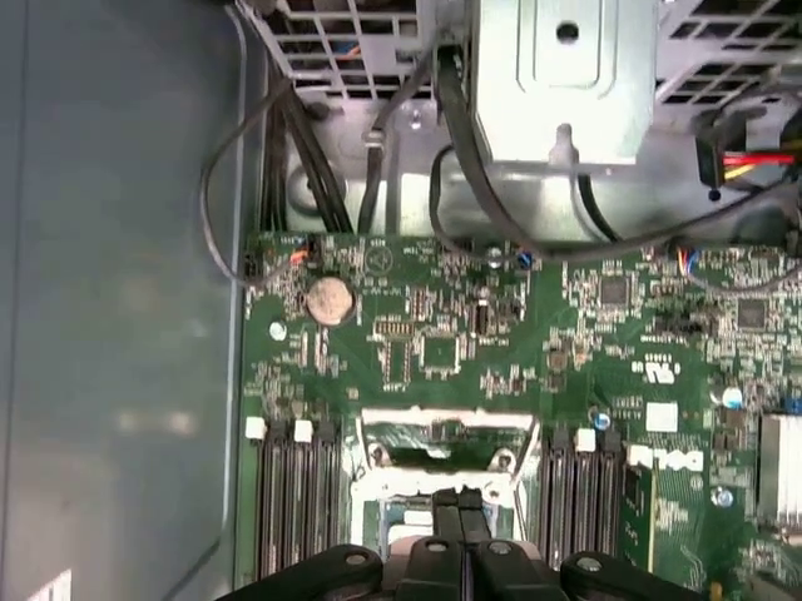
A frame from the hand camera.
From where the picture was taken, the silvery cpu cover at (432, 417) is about 22 cm away.
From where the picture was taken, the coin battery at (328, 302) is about 22 cm away.
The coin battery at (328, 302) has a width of 2 cm.
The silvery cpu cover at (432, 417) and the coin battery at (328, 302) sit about 7 cm from each other.
